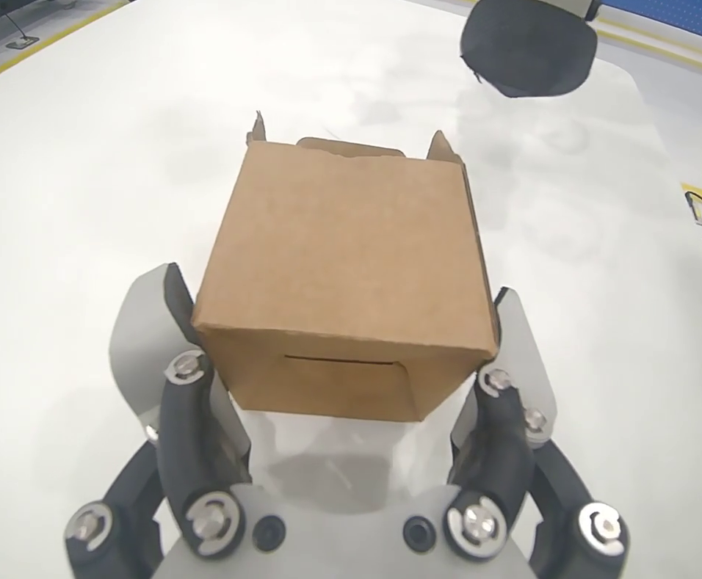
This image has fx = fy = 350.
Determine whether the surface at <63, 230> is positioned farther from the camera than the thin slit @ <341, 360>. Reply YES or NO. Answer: YES
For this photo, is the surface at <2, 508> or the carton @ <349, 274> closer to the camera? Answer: carton @ <349, 274>
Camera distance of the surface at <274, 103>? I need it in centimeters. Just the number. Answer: 29.0
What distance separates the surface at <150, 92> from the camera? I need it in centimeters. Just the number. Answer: 27.9
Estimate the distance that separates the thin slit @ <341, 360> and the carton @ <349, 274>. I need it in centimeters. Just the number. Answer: 2.5
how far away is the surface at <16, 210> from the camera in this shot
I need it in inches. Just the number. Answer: 7.8
